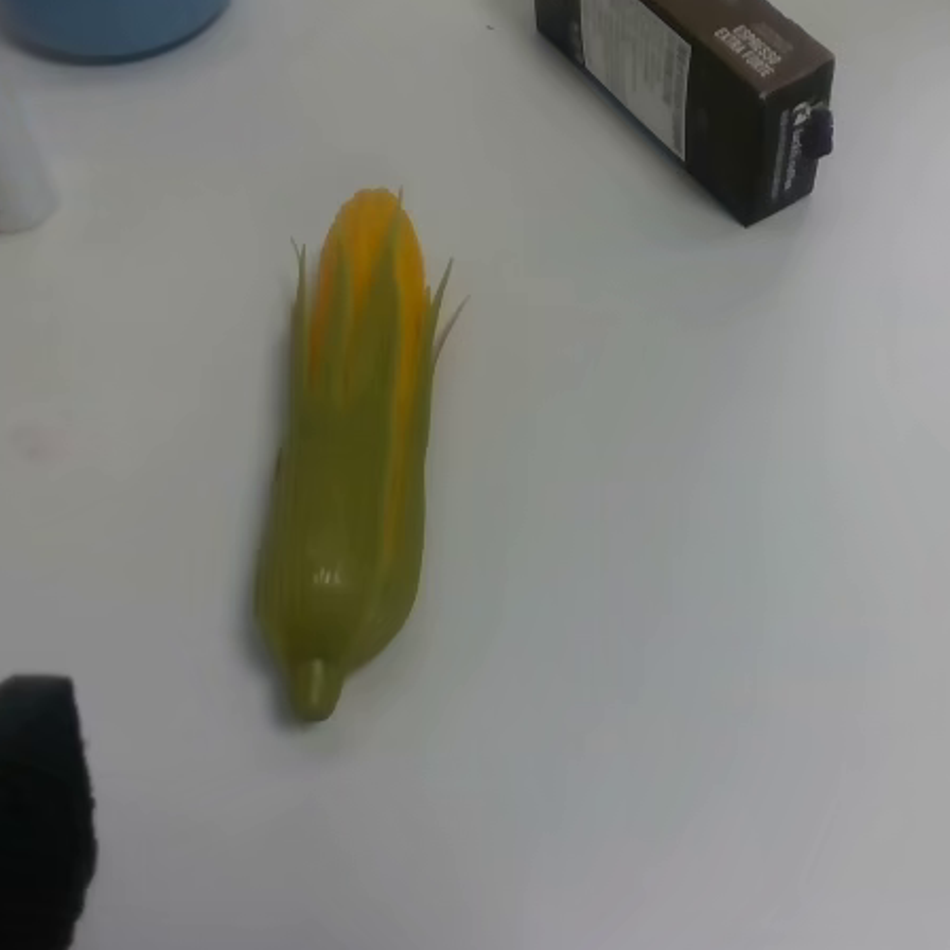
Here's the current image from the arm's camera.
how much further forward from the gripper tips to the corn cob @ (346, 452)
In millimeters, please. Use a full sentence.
Only counting the approach direction, the corn cob @ (346, 452) is forward of the fingertip plane by 254 mm.
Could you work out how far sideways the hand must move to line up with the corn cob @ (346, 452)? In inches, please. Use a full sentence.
The left/right gap between the gripper fingers and the corn cob @ (346, 452) measures 2.8 in left.
